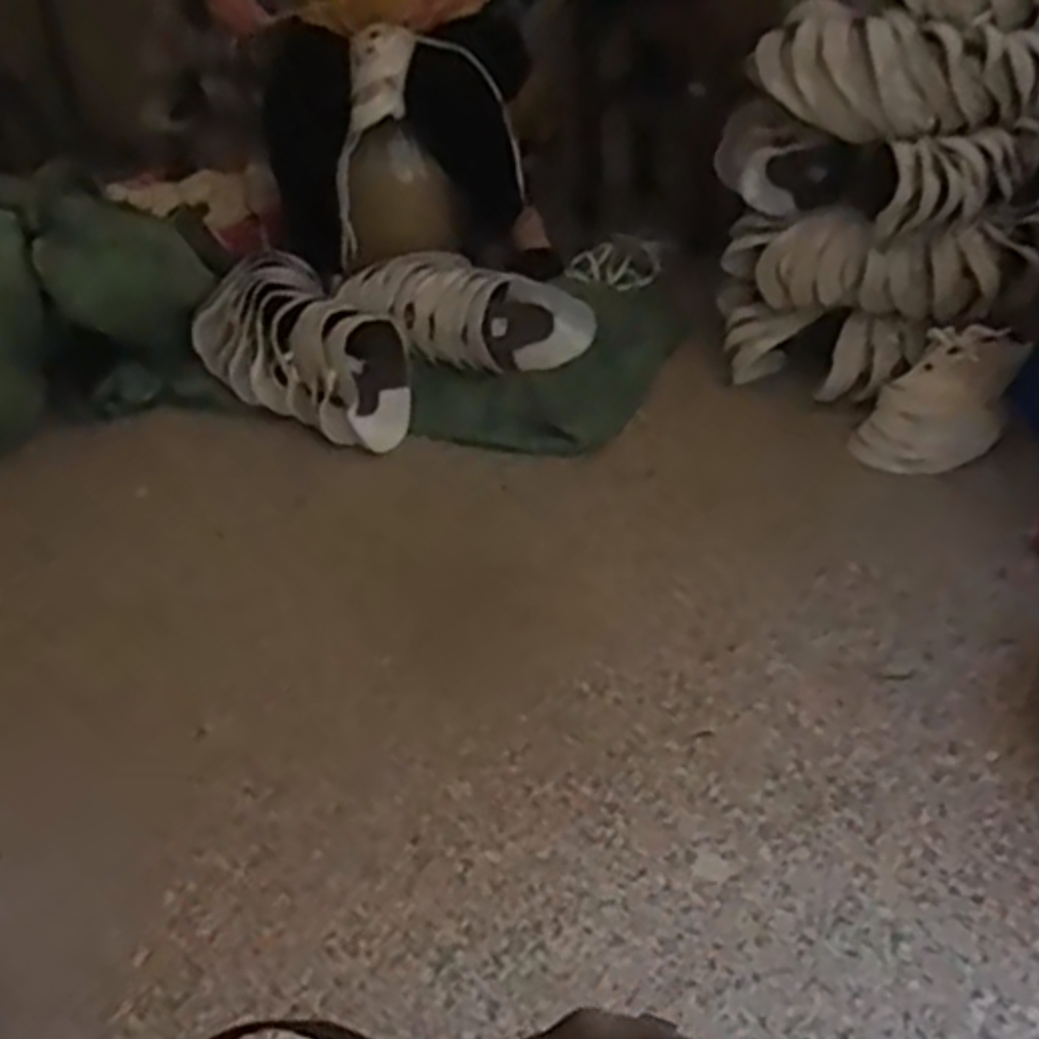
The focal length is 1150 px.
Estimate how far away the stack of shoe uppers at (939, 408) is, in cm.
155.7
